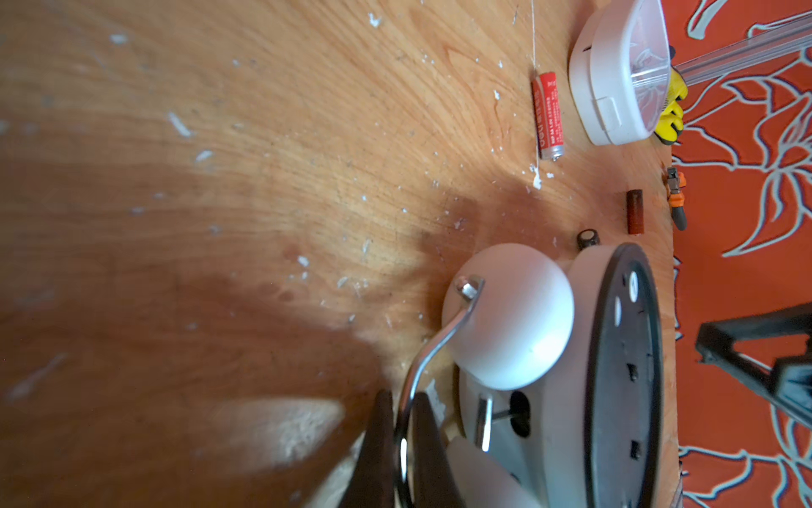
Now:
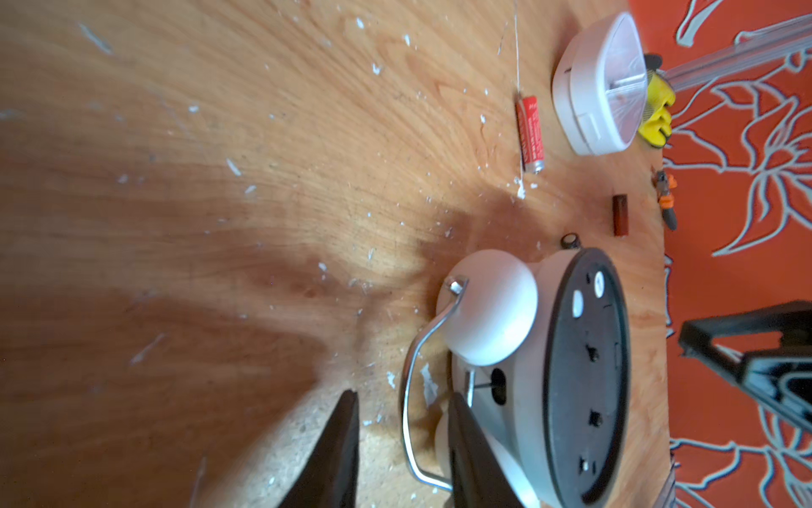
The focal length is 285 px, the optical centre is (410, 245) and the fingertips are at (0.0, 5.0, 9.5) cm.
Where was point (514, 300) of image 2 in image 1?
[547, 308]
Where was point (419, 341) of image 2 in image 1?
[426, 355]
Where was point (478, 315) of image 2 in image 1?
[498, 326]
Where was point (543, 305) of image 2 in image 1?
[581, 314]
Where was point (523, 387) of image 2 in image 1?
[557, 421]
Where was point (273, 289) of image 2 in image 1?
[235, 290]
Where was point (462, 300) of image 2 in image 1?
[477, 306]
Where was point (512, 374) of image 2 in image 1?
[540, 401]
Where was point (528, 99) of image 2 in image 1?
[546, 75]
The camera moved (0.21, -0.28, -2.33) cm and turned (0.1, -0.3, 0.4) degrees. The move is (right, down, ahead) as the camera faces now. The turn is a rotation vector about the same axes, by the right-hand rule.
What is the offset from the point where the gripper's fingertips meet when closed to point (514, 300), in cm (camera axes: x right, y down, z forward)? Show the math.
Same point in image 1: (547, 308)
Lens distortion: small
Corrected for the turn = (547, 308) rotated by (-0.1, 0.3, -0.4) degrees = (549, 308)
Parallax in x = 549 - 514 = 35 px
Pixels from centre = 549 - 410 = 139 px
Depth = (focal length * move right - pixels from centre * move ahead) / parallax = (285 * 0.21 - 139 * (-2.33)) / 35 = (59.85 - (-323.87)) / 35 = 383.72 / 35 = 11.0 cm
Right of the camera = (x - centre x) * depth / focal length = (514 - 410) * 11.0 / 285 = 4.0 cm
Down from the camera = (y - centre y) * depth / focal length = (300 - 245) * 11.0 / 285 = 2.1 cm
From the fingertips = (right, down, depth) - fingertips = (4.0, 2.1, 11.0) - (0.0, 5.0, 9.5) = (4.0, -2.9, 1.5) cm
Between the fingers? no
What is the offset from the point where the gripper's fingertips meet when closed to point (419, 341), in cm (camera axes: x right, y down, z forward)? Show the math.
Same point in image 1: (426, 355)
Lens distortion: small, but non-square pixels can throw off triangulation
Estimated depth ~ 11.7 cm
Right of the camera ~ 0.4 cm
Down from the camera ~ 3.7 cm
From the fingertips = (right, down, depth) - fingertips = (0.4, 3.7, 11.7) - (0.0, 5.0, 9.5) = (0.4, -1.3, 2.2) cm
Between the fingers? no
